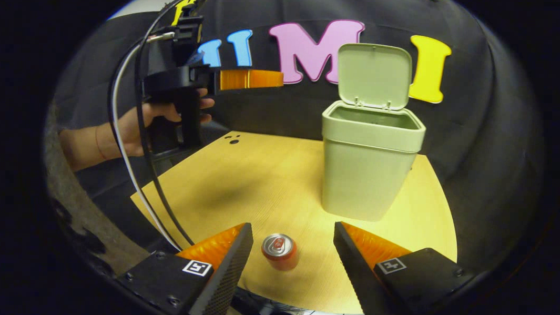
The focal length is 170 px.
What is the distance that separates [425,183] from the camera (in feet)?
0.652

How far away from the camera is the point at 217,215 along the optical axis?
0.249 m

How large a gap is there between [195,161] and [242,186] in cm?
15.7

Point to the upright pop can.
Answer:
[280,251]

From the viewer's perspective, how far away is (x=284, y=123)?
0.974ft

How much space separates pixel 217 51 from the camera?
22.8cm

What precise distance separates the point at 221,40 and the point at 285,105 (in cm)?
18.5

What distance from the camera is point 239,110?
31.3 centimetres

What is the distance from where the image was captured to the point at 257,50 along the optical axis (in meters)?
0.210

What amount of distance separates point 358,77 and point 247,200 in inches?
9.90

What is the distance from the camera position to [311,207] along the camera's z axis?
23.5 cm

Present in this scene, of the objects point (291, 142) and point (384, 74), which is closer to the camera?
point (384, 74)

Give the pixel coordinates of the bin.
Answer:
(370, 170)

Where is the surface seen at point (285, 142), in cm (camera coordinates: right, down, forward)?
(1.2, -3.6, 34.5)

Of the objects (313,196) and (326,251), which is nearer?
(326,251)

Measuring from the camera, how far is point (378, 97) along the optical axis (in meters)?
0.131

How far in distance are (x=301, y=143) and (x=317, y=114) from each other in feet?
0.312

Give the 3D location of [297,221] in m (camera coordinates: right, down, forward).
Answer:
(0.024, 0.102, 0.220)
